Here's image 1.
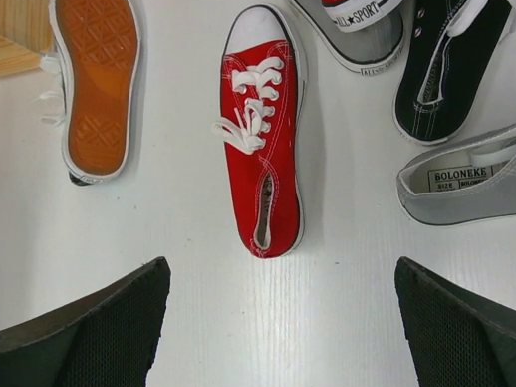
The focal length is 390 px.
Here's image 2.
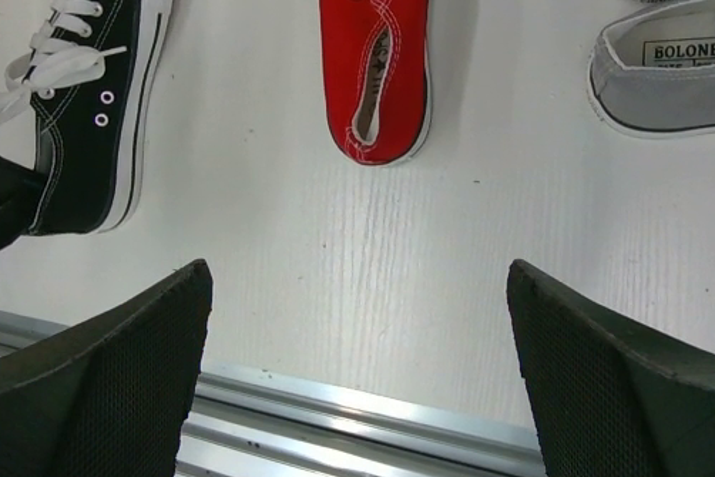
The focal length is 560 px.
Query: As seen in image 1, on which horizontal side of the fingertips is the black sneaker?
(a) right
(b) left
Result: (a)
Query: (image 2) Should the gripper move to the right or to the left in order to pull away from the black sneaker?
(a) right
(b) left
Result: (a)
